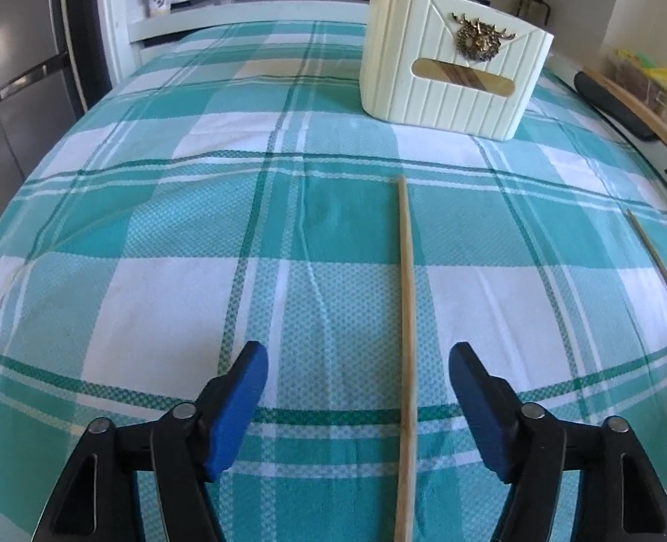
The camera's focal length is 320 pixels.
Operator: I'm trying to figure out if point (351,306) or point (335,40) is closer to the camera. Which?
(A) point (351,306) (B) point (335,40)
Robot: (A) point (351,306)
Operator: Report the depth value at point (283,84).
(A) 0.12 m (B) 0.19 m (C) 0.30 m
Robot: (C) 0.30 m
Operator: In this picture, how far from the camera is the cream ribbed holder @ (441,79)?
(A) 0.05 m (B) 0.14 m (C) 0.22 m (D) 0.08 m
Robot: (C) 0.22 m
